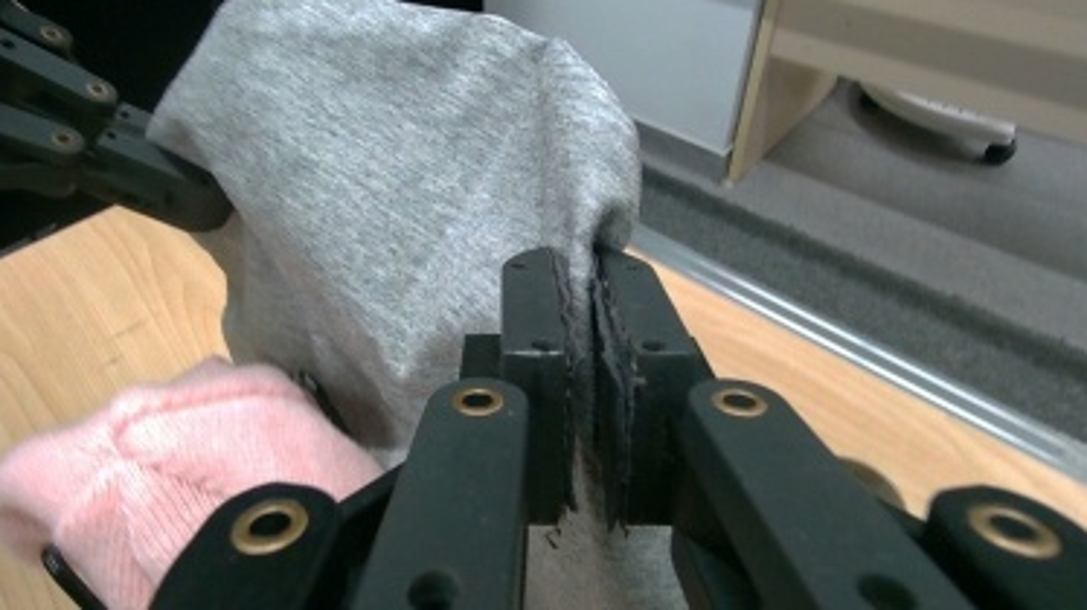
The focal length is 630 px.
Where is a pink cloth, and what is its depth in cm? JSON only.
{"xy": [111, 486], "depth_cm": 13.1}
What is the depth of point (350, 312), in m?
0.160
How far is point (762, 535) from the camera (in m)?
0.052
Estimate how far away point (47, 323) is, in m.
0.427
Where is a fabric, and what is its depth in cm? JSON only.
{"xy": [411, 137], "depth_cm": 16.5}
